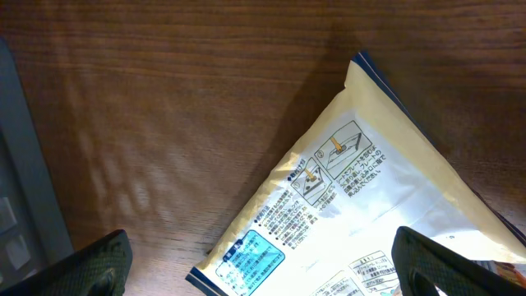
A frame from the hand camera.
[request] Compute the lateral displacement of the bag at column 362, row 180 from the center of the fingertips. Give it in centimetres. Reply in plain English.
[reply] 5.2 cm right, approximately.
[request] In gripper-forward terms, how far away is the bag from the tips (centimetres)? Reply in plain English.
[reply] Close to 4.5 cm.
